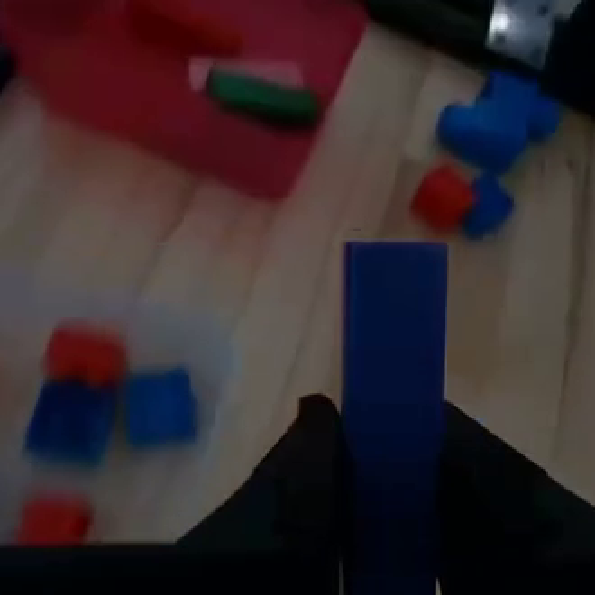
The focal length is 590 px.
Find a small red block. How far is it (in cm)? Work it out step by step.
Pixel: (446, 197)
Edge pixels: (428, 222), (458, 175)
Span in pixels = sqrt((458 - 428)**2 + (222 - 175)**2) = 56 px
True span ~ 3.4 cm
Distance from the camera = focal length * true span / span in pixels = 590 * 3.4 / 56 = 35.8 cm
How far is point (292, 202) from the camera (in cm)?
36.9
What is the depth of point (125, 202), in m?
0.340
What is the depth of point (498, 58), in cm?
44.8
